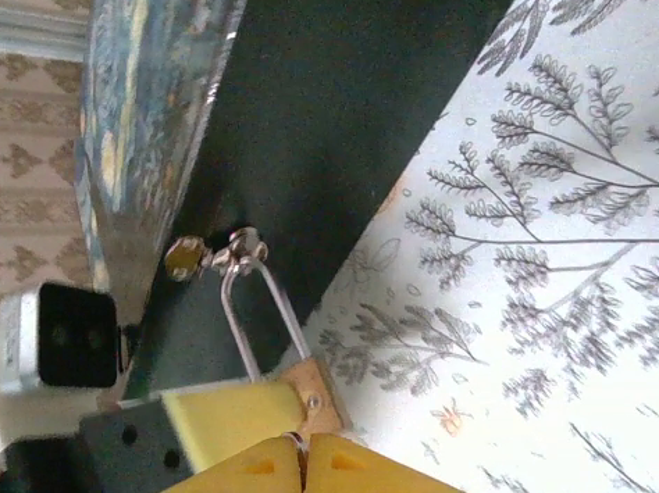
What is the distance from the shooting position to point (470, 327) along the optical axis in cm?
18.5

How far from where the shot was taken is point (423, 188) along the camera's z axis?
0.20m

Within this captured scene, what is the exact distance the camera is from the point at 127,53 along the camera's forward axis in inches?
8.47

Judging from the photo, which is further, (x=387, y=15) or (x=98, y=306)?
(x=98, y=306)

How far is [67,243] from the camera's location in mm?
733

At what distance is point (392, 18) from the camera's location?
0.15 m

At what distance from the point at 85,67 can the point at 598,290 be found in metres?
0.27

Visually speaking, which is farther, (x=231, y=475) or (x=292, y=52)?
(x=292, y=52)

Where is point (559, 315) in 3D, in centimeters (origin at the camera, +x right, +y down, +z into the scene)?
(6.5, 2.0, 15.8)

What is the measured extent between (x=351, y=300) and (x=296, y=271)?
0.03 meters

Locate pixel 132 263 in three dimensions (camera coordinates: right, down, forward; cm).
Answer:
(-7.9, 0.7, 21.4)

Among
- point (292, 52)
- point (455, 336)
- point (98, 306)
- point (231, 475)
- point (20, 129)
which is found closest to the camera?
point (231, 475)

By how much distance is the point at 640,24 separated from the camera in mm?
138

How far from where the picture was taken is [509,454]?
0.568 ft

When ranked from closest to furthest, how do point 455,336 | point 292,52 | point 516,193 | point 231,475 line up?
point 231,475 < point 292,52 < point 516,193 < point 455,336

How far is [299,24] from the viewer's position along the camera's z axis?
5.58 inches

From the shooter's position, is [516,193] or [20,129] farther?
[20,129]

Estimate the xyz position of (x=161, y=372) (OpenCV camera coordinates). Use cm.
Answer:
(-7.2, 5.4, 22.7)

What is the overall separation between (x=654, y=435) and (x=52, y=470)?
0.17 metres

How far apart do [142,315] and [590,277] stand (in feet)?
0.49

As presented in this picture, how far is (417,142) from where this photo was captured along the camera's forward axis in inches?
7.88

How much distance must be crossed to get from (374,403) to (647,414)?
0.11 metres

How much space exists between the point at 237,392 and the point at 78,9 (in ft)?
2.47
